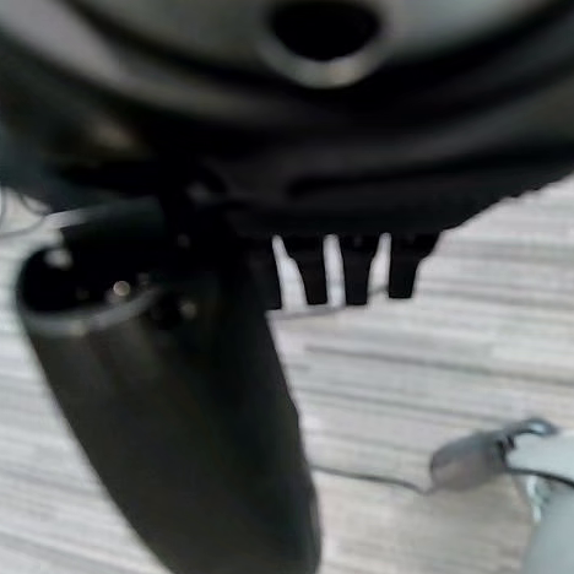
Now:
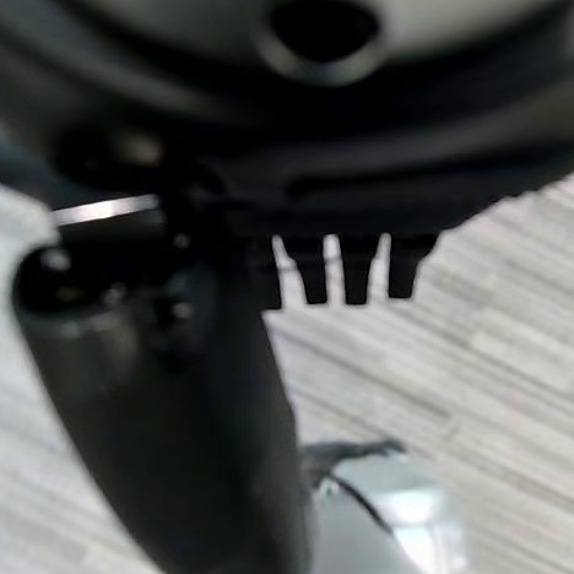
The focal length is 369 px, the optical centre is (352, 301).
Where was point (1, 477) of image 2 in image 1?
hidden
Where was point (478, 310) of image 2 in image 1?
[572, 269]
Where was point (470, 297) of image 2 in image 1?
[558, 259]
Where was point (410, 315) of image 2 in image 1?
[503, 298]
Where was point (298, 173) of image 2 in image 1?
on the gripper
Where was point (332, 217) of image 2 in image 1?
on the gripper
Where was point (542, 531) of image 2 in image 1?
out of view
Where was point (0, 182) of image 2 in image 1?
on the gripper
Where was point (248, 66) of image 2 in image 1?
on the gripper
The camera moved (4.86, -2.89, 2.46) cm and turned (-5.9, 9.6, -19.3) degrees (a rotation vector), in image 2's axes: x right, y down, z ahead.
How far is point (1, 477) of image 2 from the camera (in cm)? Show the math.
Same point in image 1: hidden, so can't triangulate
Estimated depth ~ 58.5 cm
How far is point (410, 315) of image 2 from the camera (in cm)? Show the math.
Same point in image 1: (503, 298)
Lens distortion: small
Without the rotation = (503, 298) rotated by (5.9, -9.6, 19.3) degrees = (435, 299)
Disparity in x = 435 - 410 = 25 px
Pixels from centre = 435 - 352 = 83 px
Depth = (focal length * move right - pixels from centre * move ahead) / disparity = (369 * 4.86 - 83 * 2.46) / 25 = (1793.34 - 204.18) / 25 = 1589.16 / 25 = 63.6 cm
